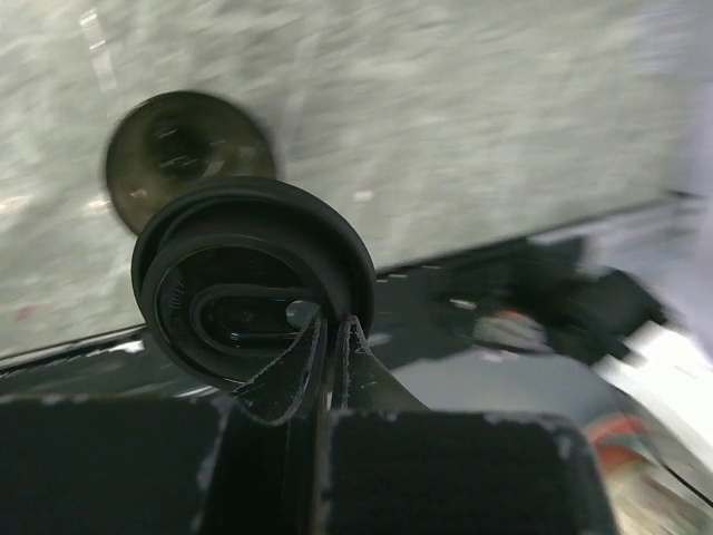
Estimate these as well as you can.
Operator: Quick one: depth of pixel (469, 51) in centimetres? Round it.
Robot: ~36 cm
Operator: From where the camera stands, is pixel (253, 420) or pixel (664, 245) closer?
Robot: pixel (253, 420)
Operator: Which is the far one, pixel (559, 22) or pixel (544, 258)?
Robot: pixel (544, 258)
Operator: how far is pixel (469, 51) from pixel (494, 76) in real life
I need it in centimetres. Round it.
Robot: ~3 cm
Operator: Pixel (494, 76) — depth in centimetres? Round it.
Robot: ~38 cm
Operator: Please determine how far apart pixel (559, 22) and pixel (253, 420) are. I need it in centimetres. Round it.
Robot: ~46 cm
